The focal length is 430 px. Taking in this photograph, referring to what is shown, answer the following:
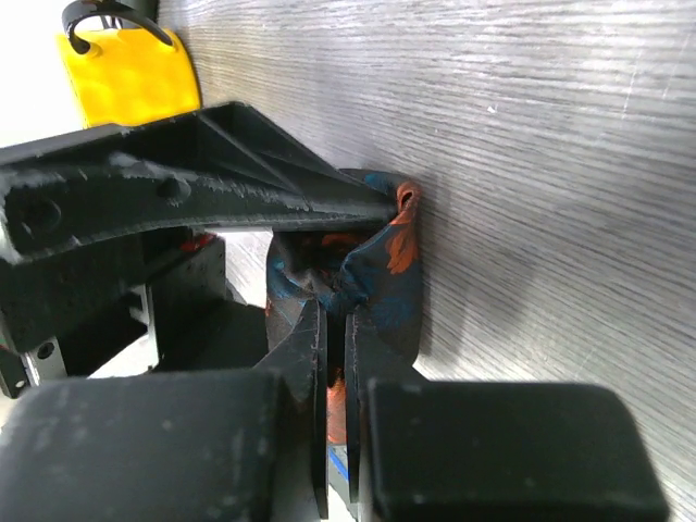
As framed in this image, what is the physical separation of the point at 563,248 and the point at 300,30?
144 millimetres

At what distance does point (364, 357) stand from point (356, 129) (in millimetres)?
110

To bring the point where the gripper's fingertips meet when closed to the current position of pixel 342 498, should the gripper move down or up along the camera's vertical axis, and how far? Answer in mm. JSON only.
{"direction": "down", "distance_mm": 184}

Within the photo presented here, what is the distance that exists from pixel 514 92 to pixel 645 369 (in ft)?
0.252

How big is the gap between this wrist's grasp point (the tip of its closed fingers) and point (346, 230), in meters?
0.033

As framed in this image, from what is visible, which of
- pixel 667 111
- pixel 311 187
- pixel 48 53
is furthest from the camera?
pixel 48 53

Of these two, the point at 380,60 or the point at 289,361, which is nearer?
the point at 289,361

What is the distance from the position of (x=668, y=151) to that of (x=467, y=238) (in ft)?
0.207

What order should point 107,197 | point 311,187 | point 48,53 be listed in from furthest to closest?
point 48,53, point 311,187, point 107,197

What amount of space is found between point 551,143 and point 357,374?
0.075 meters

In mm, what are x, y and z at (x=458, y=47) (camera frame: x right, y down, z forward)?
(31, -60, 119)

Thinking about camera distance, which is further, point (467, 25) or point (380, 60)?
point (380, 60)

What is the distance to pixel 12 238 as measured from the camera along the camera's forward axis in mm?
100

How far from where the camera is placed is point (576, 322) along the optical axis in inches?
4.58

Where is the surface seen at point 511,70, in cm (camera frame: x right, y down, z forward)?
(4.1, -4.9, 10.8)

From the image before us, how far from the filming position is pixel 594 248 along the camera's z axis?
105 millimetres

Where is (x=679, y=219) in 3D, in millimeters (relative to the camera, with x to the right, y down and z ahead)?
(69, -9, 88)

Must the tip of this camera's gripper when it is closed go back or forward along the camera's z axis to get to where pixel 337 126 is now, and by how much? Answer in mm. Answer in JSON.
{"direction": "forward", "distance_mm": 35}

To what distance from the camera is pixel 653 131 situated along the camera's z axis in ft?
0.283

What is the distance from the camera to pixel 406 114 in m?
0.147

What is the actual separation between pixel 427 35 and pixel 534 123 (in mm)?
45

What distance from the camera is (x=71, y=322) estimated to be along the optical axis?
137 millimetres

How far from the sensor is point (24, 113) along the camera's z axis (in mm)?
604

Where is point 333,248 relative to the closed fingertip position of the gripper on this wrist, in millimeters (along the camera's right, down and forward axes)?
(-3, -22, 12)

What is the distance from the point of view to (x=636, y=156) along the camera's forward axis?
9.0cm

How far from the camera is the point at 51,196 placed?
0.104 metres

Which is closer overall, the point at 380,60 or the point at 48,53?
the point at 380,60
